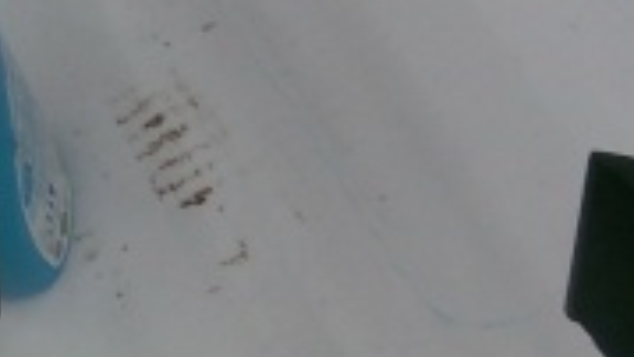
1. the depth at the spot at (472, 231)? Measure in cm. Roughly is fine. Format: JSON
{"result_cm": 36}
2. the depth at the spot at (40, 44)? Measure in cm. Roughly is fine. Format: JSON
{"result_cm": 38}
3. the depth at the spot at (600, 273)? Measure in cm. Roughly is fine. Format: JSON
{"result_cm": 10}
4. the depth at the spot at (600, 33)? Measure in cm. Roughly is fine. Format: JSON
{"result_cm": 41}
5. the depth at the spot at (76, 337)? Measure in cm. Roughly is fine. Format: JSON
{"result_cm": 32}
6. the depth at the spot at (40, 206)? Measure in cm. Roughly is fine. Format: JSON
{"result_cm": 28}
